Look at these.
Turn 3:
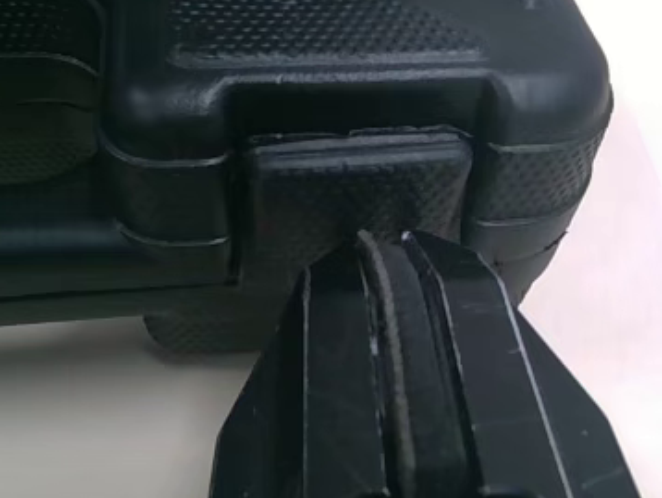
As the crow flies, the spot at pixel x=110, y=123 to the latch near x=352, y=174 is 1.2in.
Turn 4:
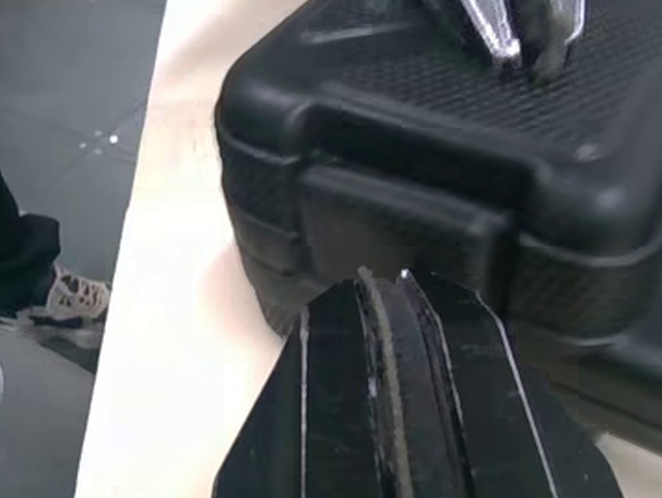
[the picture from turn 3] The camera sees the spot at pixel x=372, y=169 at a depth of 3.6in.
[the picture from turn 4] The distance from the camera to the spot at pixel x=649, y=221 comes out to 3.8in.
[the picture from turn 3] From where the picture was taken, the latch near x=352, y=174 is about 3.6in away.
